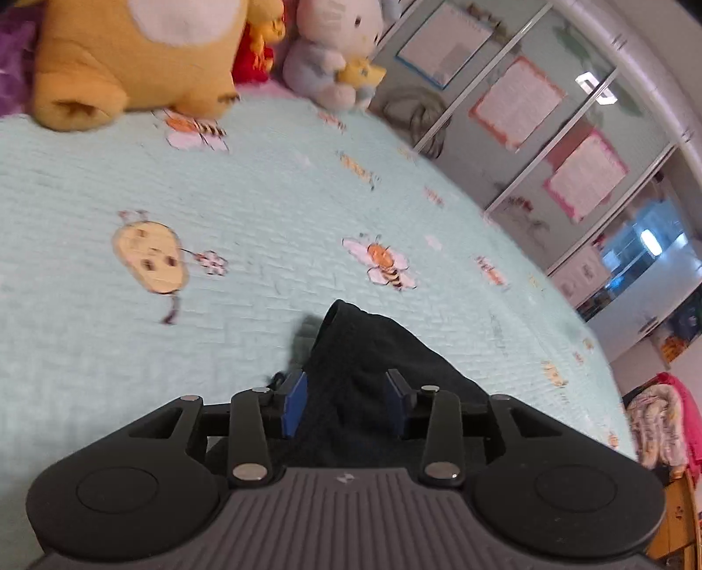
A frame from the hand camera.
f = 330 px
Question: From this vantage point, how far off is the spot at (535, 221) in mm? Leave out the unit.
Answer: 1960

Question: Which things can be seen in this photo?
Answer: A black gripper, dark cloth, a patterned bedspread, plush toys, papers on wardrobe doors, and a pile of fabric at the right.

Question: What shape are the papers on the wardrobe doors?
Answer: Rectangular

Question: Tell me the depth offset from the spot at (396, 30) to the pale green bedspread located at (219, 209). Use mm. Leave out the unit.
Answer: -1263

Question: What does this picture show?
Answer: A black gripper is over a dark piece of cloth on a pale, cartoon-patterned bed, with plush toys at the far side.

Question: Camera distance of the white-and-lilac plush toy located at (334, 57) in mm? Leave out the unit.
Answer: 824

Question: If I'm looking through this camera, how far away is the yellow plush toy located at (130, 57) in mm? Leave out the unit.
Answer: 274

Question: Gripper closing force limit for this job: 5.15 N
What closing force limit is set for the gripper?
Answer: 5.15 N

